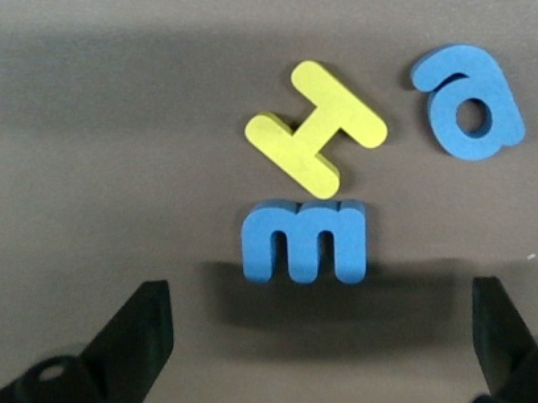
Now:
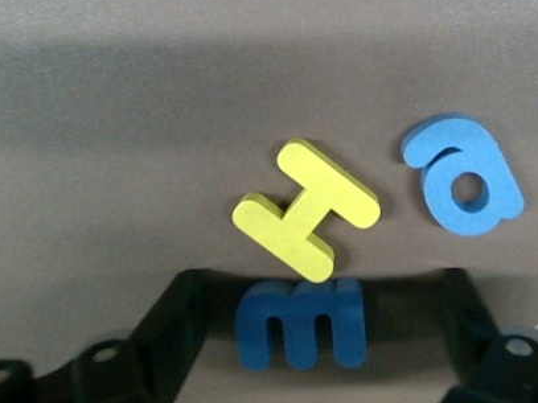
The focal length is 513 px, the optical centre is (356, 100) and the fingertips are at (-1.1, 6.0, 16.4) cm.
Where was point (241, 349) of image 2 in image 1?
[246, 261]
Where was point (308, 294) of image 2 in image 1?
[313, 212]
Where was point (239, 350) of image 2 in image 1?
[244, 263]
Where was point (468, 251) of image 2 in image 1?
[469, 179]
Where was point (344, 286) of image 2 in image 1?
[348, 205]
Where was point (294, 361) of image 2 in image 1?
[295, 275]
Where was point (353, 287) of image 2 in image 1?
[356, 206]
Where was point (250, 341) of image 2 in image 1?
[255, 253]
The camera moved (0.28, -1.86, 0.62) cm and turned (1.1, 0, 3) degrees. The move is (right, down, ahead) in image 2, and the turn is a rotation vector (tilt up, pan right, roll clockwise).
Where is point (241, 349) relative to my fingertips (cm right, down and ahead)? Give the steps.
Same point in image 1: (246, 261)
Lens distortion: small
Without the rotation = (246, 261) rotated by (-1.1, 0, -3) degrees = (254, 277)
Disparity in y = 277 - 349 = -72 px
Pixels from centre = 277 - 100 = 177 px
Depth = (focal length · move down - pixels from centre · move ahead) / disparity = (513 · (-1.86) - 177 · 0.62) / (-72) = (-954.18 - 109.74) / (-72) = -1063.92 / (-72) = 14.8 cm
Right of the camera = (x - centre x) · depth / focal length = (241 - 356) · 14.8 / 513 = -3.3 cm
Down from the camera = (y - centre y) · depth / focal length = (349 - 100) · 14.8 / 513 = 7.2 cm
From the fingertips = (right, down, depth) - fingertips = (-3.3, 7.2, 14.8) - (-1.1, 6.0, 16.4) = (-2.2, 1.2, -1.6) cm
Between the fingers? maybe
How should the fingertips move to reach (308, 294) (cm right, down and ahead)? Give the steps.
Same point in image 1: (313, 212)
Lens distortion: small
Without the rotation = (313, 212) rotated by (-1.1, 0, -3) degrees = (319, 224)
Disparity in y = 224 - 294 = -70 px
Pixels from centre = 224 - 100 = 124 px
Depth = (focal length · move down - pixels from centre · move ahead) / disparity = (513 · (-1.86) - 124 · 0.62) / (-70) = (-954.18 - 76.88) / (-70) = -1031.06 / (-70) = 14.7 cm
Right of the camera = (x - centre x) · depth / focal length = (308 - 356) · 14.7 / 513 = -1.4 cm
Down from the camera = (y - centre y) · depth / focal length = (294 - 100) · 14.7 / 513 = 5.6 cm
From the fingertips = (right, down, depth) - fingertips = (-1.4, 5.6, 14.7) - (-1.1, 6.0, 16.4) = (-0.3, -0.4, -1.7) cm
Between the fingers? yes
